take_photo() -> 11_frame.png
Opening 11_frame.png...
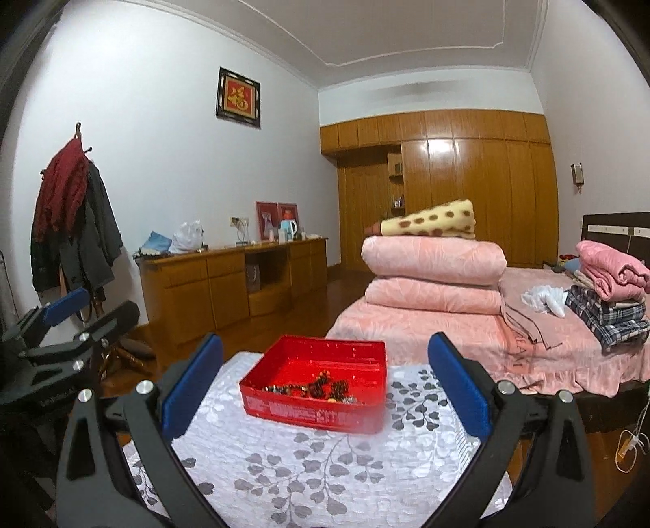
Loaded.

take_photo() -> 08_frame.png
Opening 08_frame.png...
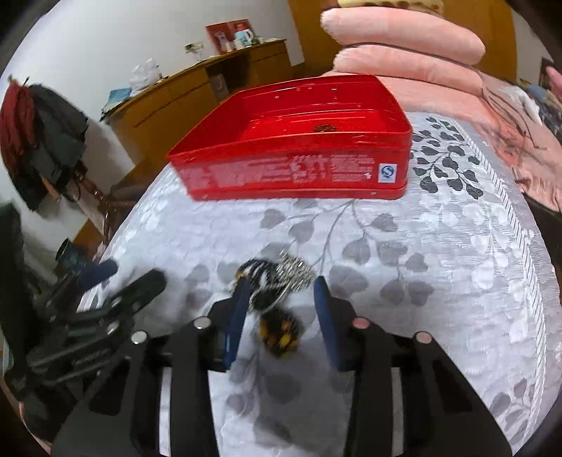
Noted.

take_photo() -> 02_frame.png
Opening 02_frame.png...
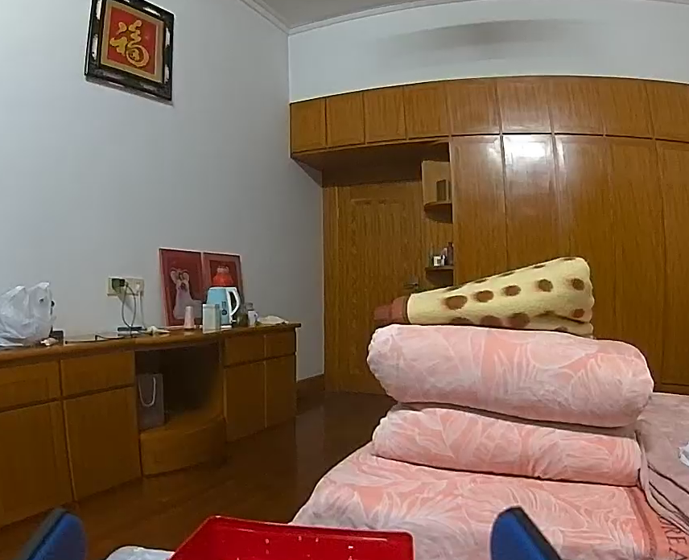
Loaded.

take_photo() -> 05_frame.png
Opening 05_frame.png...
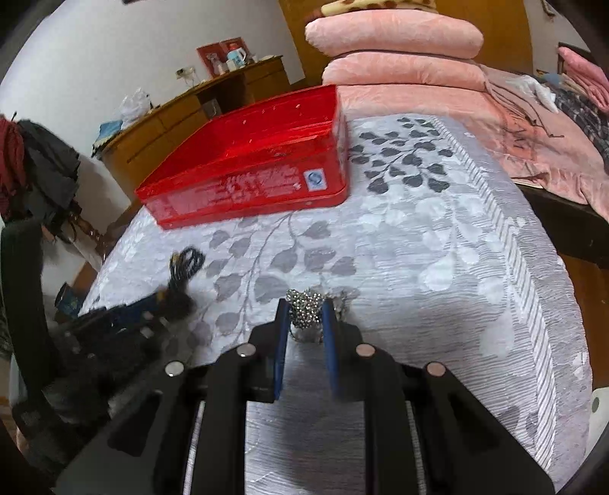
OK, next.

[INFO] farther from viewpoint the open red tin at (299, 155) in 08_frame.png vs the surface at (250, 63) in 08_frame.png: the surface at (250, 63) in 08_frame.png
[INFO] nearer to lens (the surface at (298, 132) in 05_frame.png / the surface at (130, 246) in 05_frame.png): the surface at (130, 246) in 05_frame.png
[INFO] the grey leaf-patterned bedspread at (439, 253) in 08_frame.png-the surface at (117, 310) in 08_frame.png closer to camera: the surface at (117, 310) in 08_frame.png
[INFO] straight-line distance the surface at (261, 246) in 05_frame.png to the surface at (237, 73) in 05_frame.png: 87.7 in
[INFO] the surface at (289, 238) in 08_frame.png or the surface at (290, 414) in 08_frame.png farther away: the surface at (289, 238) in 08_frame.png
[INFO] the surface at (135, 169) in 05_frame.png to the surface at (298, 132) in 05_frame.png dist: 54.8 in
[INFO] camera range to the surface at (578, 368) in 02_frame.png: 36.8 in
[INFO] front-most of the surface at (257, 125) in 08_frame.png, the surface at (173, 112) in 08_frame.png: the surface at (257, 125) in 08_frame.png
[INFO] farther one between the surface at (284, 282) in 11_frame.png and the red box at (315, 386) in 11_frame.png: the surface at (284, 282) in 11_frame.png
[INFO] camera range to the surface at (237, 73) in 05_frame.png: 64.0 in
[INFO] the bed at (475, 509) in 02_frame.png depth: 33.1 in
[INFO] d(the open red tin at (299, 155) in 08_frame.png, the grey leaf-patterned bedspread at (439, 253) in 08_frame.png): 5.5 in
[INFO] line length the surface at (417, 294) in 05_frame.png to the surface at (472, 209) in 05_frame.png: 3.9 in
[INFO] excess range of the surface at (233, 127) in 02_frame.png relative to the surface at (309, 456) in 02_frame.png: 37.5 in
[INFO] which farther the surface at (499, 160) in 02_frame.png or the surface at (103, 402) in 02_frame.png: the surface at (499, 160) in 02_frame.png
